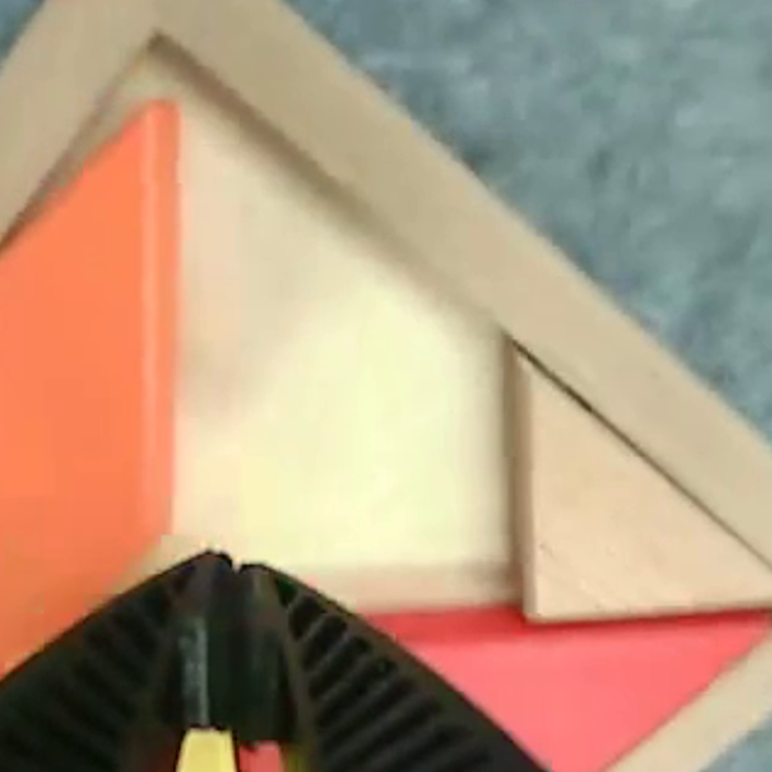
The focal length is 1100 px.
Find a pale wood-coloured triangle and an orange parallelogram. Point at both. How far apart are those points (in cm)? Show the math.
Pale wood-coloured triangle: pixel (611, 524), depth ≈ 13.2 cm
Orange parallelogram: pixel (67, 404), depth ≈ 12.9 cm
Gap across the image ≈ 6.6 cm
Depth gap = 13.2 − 12.9 = 0.3 cm
Distance = √(gap across the image² + depth gap²) = √(6.6² + 0.3²) = 6.6 cm
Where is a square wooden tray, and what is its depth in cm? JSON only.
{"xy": [475, 260], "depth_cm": 12.2}
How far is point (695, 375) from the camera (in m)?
0.134
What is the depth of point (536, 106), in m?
0.122
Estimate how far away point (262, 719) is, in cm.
11.0
